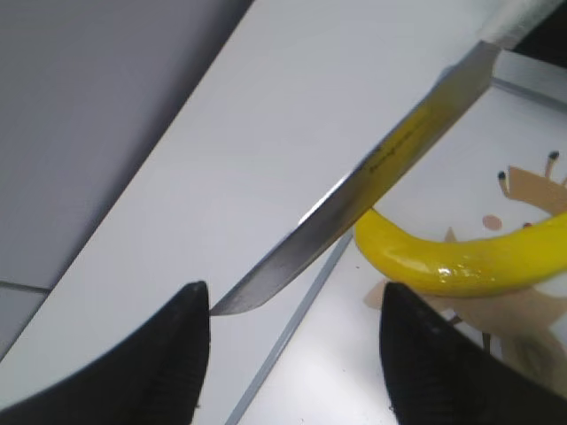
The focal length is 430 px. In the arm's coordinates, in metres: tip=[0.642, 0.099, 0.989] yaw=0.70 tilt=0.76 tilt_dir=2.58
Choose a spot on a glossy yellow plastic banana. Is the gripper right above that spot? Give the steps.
Glossy yellow plastic banana: at (516, 260)
Going straight down, the gripper lands at: (369, 346)
Gap right in the picture: about 0.097 m
Gap up in the picture: about 0.052 m
Picture right, in the arm's axes = (cos(yaw), sin(yaw)) = (cos(0.70), sin(0.70)) = (0.765, 0.644)
Picture up, in the arm's axes = (-sin(yaw), cos(yaw)) = (-0.644, 0.765)
Move = gap right * picture right + gap up * picture up = 0.097 * (0.765, 0.644) + 0.052 * (-0.644, 0.765) = (0.041, 0.102) m
Goal = tip + move = (0.642, 0.099) + (0.041, 0.102) = (0.683, 0.201) m
Length of the move = sqrt(0.041^2 + 0.102^2) = 0.110 m
Lined up (within 0.02 m)? 0.110 >= 0.02, so no
